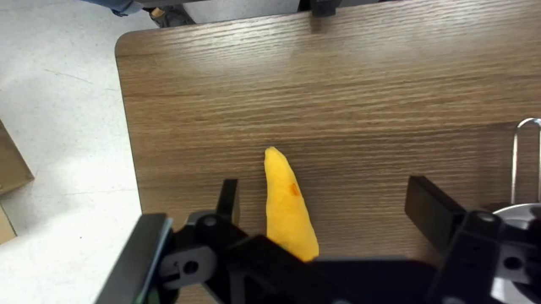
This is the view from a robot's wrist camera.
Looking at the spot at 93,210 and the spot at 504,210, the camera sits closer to the spot at 504,210.
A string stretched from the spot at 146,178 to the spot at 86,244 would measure 102cm.
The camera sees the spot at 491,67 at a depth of 25cm.
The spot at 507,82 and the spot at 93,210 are 118cm apart.
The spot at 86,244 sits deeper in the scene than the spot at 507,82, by 85cm.
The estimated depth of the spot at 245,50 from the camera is 26cm.
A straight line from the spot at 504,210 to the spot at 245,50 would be 25cm long.
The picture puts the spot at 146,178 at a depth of 29cm.
